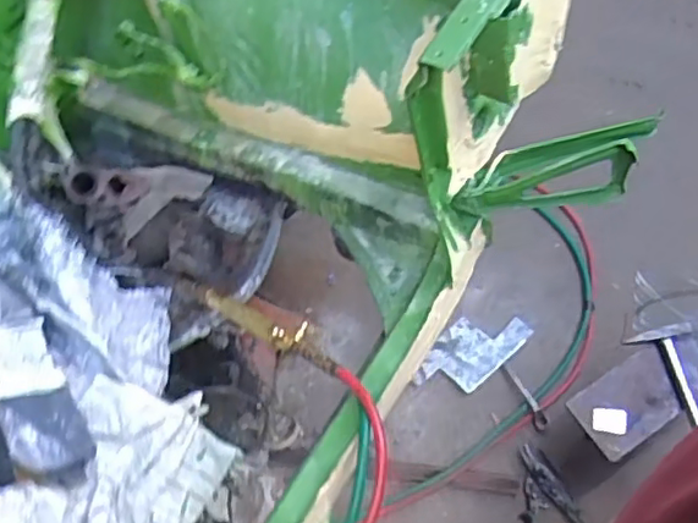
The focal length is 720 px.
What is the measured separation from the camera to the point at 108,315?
105.9cm

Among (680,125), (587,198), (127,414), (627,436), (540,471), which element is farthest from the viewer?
(680,125)

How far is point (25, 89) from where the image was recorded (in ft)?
3.205

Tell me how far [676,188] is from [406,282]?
1.030 metres

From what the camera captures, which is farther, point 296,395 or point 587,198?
point 296,395

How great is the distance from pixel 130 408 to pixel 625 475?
950 mm

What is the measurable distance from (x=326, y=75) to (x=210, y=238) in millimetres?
288

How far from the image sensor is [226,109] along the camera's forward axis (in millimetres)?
1066

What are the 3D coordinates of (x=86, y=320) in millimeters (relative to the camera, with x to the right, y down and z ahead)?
(-360, 81, 1022)

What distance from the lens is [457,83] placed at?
2.565 ft

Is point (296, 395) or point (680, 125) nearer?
point (296, 395)

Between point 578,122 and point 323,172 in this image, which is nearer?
point 323,172

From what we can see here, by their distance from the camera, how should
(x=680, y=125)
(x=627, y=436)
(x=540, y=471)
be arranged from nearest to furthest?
(x=627, y=436), (x=540, y=471), (x=680, y=125)

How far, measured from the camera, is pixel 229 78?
101.3 centimetres

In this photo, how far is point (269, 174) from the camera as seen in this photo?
107.7cm

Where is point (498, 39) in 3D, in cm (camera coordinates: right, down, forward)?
(15.4, -23.0, 73.7)

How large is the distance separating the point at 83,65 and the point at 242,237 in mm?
331

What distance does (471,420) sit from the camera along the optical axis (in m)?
1.499

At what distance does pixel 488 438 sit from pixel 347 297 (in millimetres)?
467

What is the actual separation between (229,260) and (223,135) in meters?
0.190

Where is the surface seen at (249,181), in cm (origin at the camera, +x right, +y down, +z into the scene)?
(-15.1, -12.4, 112.4)

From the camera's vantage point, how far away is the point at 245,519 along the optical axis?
1.447 m

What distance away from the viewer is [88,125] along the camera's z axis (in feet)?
4.064
